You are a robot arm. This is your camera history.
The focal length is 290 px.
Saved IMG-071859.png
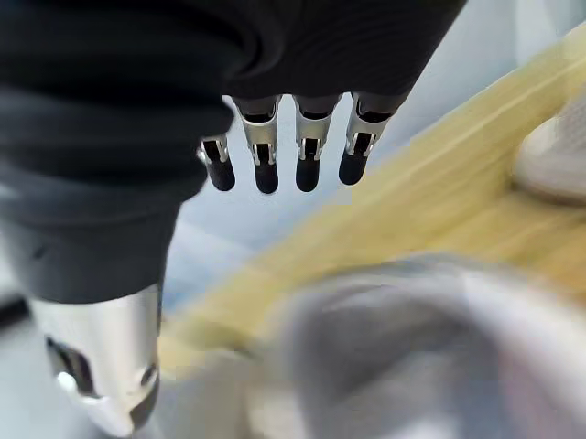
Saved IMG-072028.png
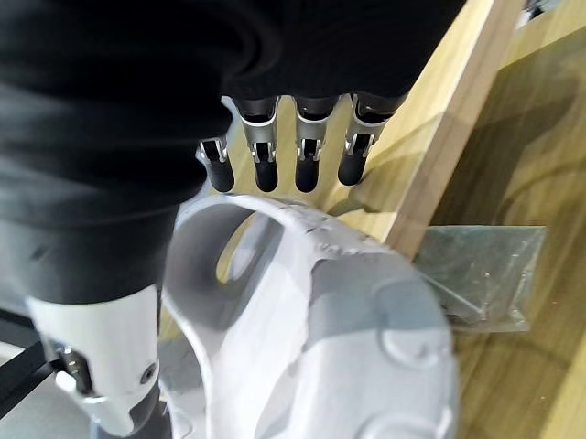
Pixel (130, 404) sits 3.4 in from the camera.
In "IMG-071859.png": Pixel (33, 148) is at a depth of 1.8 in.
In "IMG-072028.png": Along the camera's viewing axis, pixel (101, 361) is 2.9 in out.
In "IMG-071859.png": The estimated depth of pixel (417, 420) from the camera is 7.2 in.
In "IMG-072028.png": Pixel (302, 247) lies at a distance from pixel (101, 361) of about 2.5 in.
